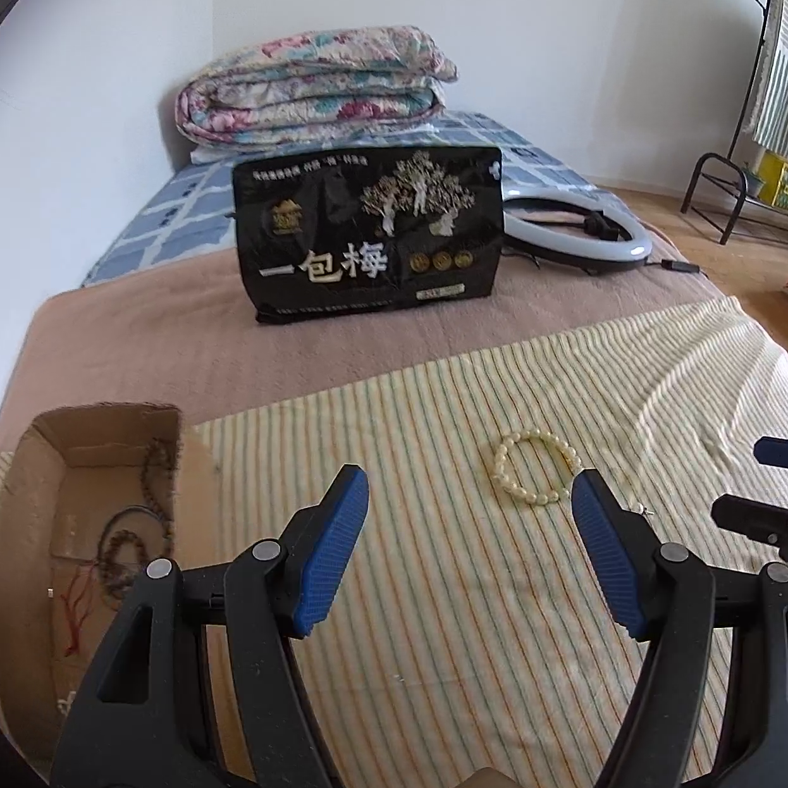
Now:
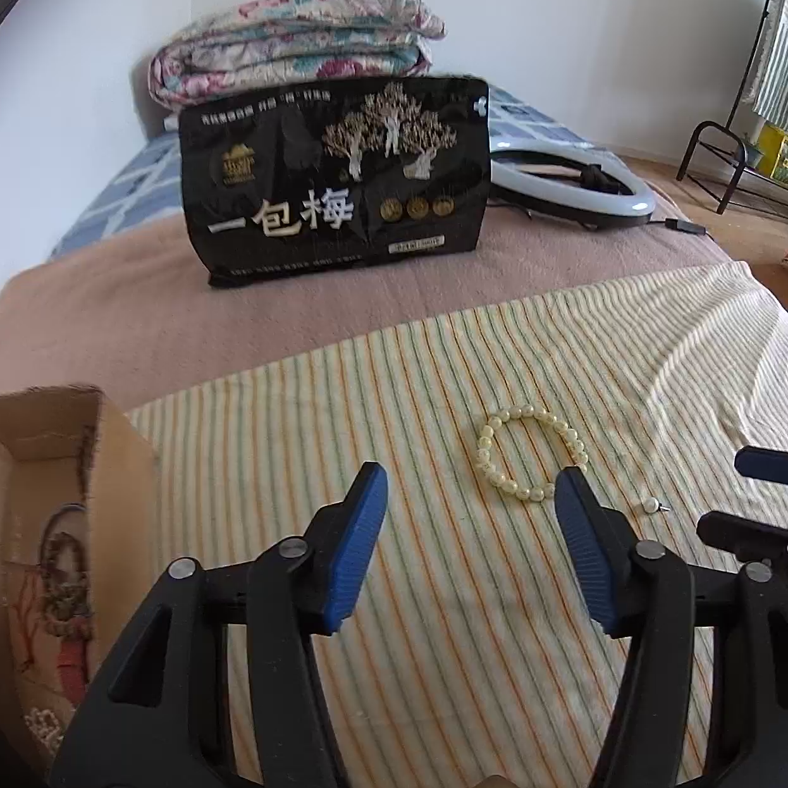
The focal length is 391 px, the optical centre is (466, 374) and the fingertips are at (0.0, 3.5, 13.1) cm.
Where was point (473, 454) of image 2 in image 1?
[490, 467]
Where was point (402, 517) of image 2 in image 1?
[433, 515]
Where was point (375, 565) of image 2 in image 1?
[410, 553]
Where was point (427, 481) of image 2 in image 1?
[453, 487]
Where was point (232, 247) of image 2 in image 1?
[278, 288]
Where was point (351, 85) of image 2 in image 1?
[384, 152]
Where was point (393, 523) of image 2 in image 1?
[426, 520]
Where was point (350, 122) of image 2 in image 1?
[383, 185]
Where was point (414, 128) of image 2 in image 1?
[439, 191]
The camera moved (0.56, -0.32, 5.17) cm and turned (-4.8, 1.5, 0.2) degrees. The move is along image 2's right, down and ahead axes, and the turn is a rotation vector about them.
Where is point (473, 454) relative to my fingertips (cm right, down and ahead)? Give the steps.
In image 1: (490, 467)
Lens distortion: small
With the camera's turn undone = (490, 467) rotated by (4.8, -1.5, -0.2) degrees = (480, 433)
Disparity in y = 433 - 454 = -21 px
Pixels from centre = 433 - 374 = 59 px
Depth = (focal length * move down - pixels from centre * move ahead) / disparity = (391 * (-0.32) - 59 * 5.17) / (-21) = (-125.12 - 305.03) / (-21) = -430.15 / (-21) = 20.5 cm
Right of the camera = (x - centre x) * depth / focal length = (473 - 466) * 20.5 / 391 = 0.4 cm
Down from the camera = (y - centre y) * depth / focal length = (454 - 374) * 20.5 / 391 = 4.2 cm
From the fingertips = (right, down, depth) - fingertips = (0.4, 4.2, 20.5) - (0.0, 3.5, 13.1) = (0.4, 0.7, 7.4) cm
Is that point where the fingertips would close? no
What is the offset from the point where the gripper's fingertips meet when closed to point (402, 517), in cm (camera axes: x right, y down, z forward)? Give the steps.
In image 1: (433, 515)
Lens distortion: small
With the camera's turn undone = (433, 515) rotated by (4.8, -1.5, -0.2) degrees = (424, 479)
Disparity in y = 479 - 517 = -38 px
Pixels from centre = 479 - 374 = 105 px
Depth = (focal length * move down - pixels from centre * move ahead) / disparity = (391 * (-0.32) - 105 * 5.17) / (-38) = (-125.12 - 542.85) / (-38) = -667.97 / (-38) = 17.6 cm
Right of the camera: about -3.1 cm
Down from the camera: about 6.9 cm
From the fingertips = (right, down, depth) - fingertips = (-3.1, 6.9, 17.6) - (0.0, 3.5, 13.1) = (-3.1, 3.4, 4.5) cm
Is that point where the fingertips would close? no
